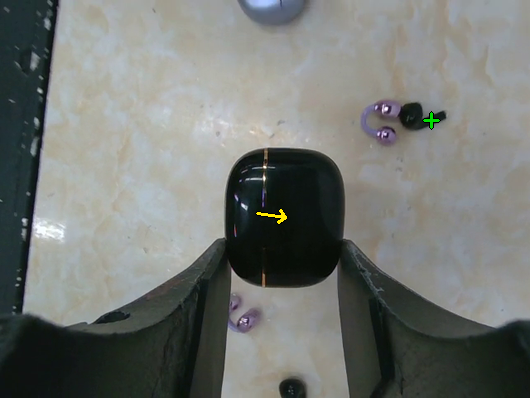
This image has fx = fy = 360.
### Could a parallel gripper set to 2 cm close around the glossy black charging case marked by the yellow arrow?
No.

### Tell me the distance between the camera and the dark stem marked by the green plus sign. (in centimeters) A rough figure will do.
Somewhere near 24 cm.

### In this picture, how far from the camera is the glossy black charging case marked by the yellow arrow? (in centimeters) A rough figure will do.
Roughly 13 cm.

